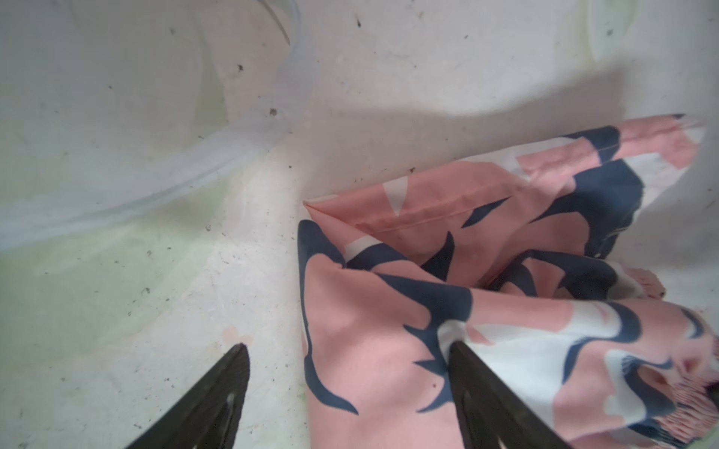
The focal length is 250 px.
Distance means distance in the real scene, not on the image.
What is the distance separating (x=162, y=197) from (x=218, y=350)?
0.081m

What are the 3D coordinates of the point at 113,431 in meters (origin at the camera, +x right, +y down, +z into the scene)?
(-0.129, 0.110, 0.138)

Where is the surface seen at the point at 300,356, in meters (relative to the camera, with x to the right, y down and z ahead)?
(-0.030, 0.078, 0.150)

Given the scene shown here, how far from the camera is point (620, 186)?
0.134m

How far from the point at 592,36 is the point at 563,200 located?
0.082 meters

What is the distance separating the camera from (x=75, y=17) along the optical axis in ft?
0.289

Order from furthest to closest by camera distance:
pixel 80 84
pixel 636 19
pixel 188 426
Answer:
pixel 636 19 > pixel 80 84 > pixel 188 426

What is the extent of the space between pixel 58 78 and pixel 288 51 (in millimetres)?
83

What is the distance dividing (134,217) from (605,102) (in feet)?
0.833

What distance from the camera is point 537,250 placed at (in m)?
0.151

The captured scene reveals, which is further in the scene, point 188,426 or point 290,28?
point 290,28

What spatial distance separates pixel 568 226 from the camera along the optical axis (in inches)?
5.84

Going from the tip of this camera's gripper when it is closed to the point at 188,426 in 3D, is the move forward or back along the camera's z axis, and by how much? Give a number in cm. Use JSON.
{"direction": "back", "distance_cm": 3.2}

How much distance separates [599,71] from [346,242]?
168mm

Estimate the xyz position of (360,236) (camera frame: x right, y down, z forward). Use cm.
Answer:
(0.4, 0.8, 11.1)

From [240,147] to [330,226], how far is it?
5.1 cm

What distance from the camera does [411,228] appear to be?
0.125m

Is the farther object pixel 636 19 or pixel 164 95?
pixel 636 19

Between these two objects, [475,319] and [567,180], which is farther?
[567,180]

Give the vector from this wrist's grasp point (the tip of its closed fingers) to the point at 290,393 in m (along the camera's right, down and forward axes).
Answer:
(-0.037, 0.052, 0.063)

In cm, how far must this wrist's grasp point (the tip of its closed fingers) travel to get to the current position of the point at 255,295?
6.4

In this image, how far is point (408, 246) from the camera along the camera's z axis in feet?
0.417

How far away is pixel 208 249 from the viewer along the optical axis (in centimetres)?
12.1

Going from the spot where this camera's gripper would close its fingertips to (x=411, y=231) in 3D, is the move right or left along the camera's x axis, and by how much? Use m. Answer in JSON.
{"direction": "right", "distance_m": 0.031}

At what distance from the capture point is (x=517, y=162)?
0.117 m

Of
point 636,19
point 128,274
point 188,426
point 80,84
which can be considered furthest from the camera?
point 636,19

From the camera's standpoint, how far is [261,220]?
0.402ft
